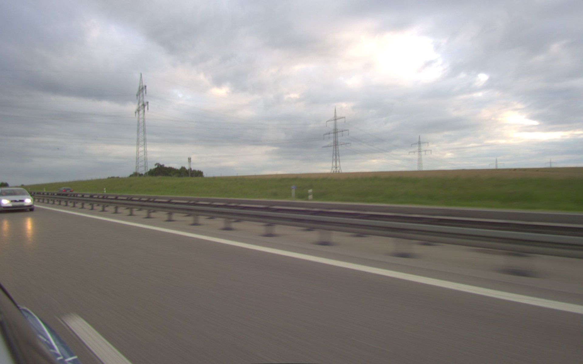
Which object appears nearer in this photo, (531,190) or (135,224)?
(135,224)

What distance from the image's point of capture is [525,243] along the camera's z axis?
15.9 ft

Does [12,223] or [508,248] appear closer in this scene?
[508,248]

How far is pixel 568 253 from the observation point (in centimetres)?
449

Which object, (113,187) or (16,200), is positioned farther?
(113,187)

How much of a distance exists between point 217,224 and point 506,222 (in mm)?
9463

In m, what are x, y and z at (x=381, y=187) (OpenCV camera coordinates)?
(9.30, 0.56, 29.73)

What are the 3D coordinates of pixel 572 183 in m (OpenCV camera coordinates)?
(21.11, 0.18, 22.37)

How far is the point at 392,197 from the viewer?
25.4m

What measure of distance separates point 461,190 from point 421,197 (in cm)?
282

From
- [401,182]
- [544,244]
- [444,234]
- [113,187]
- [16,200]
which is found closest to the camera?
[544,244]

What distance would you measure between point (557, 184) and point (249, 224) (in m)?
24.0

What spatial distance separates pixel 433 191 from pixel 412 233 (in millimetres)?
19948

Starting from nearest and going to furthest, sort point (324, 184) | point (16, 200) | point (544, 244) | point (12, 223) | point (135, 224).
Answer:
point (544, 244) < point (135, 224) < point (12, 223) < point (16, 200) < point (324, 184)

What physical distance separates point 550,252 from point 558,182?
24340mm

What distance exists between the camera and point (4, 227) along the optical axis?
1116cm

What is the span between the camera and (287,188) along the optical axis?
38.1m

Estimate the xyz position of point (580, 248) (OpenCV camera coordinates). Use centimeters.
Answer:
(429, 97, 443)

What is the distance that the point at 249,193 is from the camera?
123 ft

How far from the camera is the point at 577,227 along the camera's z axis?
6459 mm

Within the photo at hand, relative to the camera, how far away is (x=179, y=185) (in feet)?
183

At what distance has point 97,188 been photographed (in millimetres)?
78230

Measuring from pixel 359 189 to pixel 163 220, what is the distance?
20566mm
